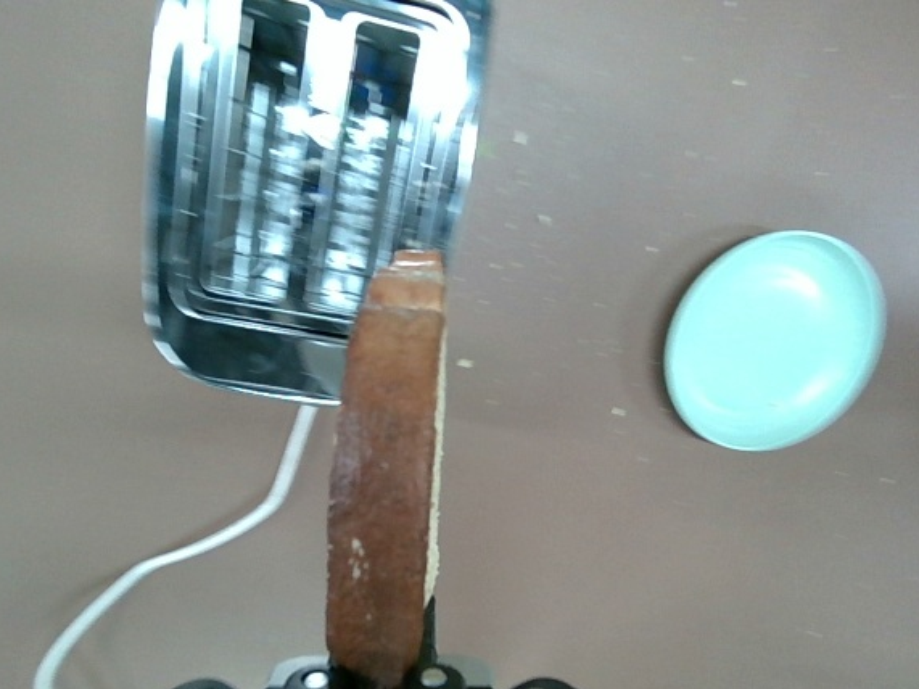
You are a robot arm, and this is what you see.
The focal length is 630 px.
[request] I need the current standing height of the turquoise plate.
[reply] 0.019m
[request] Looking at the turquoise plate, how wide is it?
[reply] 0.201m
